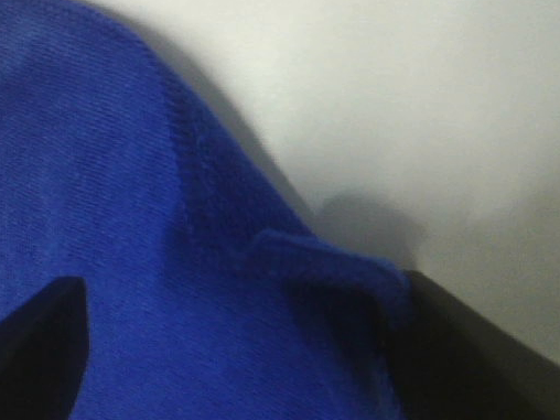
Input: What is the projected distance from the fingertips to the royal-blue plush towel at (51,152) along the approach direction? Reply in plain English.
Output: 3.2 centimeters along the approach axis.
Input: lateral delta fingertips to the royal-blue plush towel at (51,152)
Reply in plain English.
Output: It comes to 4.6 centimeters to the left.
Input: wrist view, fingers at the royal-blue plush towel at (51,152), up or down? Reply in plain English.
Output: I'd say up.
